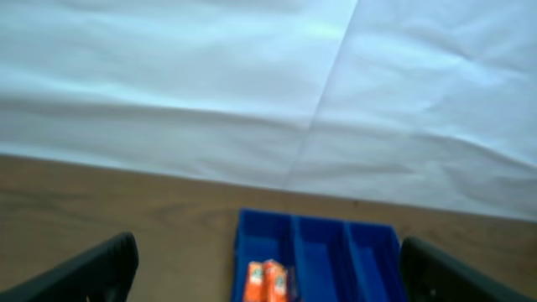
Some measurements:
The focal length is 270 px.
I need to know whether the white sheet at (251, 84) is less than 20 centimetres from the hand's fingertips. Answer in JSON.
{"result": false}
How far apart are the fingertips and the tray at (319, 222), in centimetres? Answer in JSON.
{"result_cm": 42.8}
